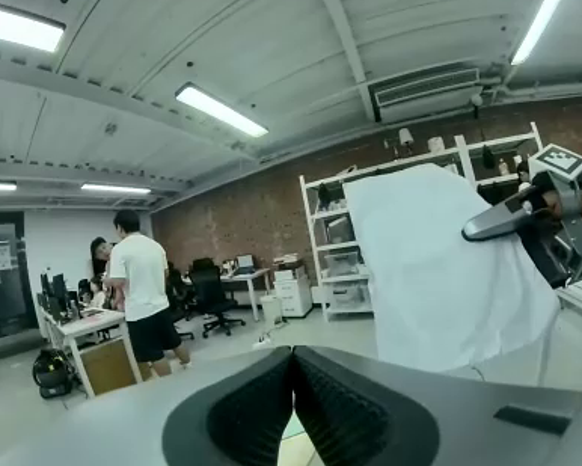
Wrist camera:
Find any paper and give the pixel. 442,272
